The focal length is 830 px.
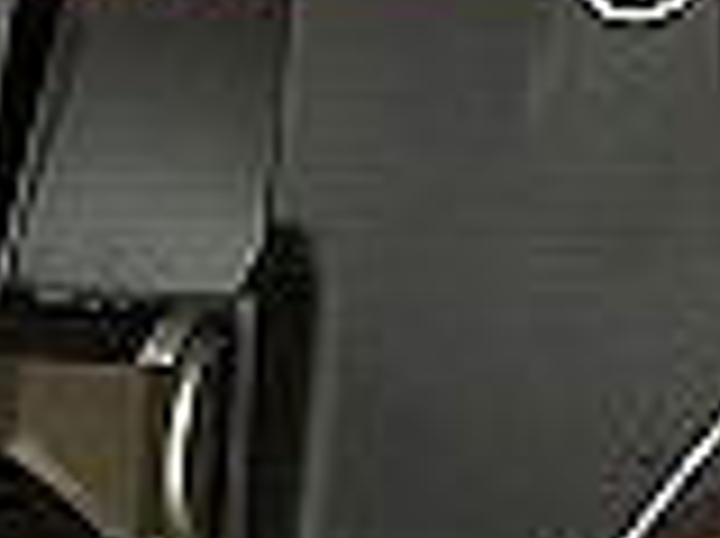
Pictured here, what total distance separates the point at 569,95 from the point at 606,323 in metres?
0.113

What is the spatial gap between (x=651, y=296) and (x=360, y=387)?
5.49 inches

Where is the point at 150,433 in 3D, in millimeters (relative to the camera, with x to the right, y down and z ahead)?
(-90, 71, 346)

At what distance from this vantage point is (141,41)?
1.723 feet

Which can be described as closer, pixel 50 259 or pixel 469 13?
pixel 469 13

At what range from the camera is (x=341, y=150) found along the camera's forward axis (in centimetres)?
44.0

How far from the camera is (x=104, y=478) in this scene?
323mm

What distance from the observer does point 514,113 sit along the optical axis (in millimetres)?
436

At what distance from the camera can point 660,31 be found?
17.00 inches

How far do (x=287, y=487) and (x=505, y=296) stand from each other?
140mm

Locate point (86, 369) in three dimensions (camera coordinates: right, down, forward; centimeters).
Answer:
(-10.9, 4.0, 31.6)

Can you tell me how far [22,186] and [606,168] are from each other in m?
0.343

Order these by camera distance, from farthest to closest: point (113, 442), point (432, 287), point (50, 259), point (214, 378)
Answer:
point (50, 259) > point (432, 287) > point (214, 378) > point (113, 442)

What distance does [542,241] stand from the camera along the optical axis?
423 millimetres

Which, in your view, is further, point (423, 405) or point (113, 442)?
point (423, 405)

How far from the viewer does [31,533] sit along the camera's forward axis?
11.61 inches

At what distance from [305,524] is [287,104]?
0.220 m

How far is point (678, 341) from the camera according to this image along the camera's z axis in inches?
16.05

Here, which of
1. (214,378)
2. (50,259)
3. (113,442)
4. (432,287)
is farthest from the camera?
(50,259)

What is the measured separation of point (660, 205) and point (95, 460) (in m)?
0.284

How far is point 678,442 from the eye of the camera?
39.7cm

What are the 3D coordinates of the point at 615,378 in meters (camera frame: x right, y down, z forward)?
(0.114, 0.051, 0.407)

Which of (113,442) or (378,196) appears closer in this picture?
(113,442)
